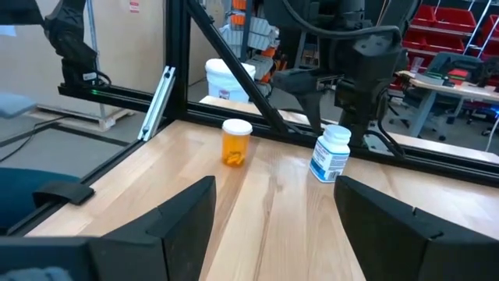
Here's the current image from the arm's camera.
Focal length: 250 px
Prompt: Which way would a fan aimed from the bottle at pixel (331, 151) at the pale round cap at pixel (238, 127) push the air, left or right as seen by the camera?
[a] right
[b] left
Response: b

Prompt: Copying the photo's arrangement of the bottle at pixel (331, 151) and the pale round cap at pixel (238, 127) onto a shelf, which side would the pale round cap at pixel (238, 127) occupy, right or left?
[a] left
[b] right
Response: a

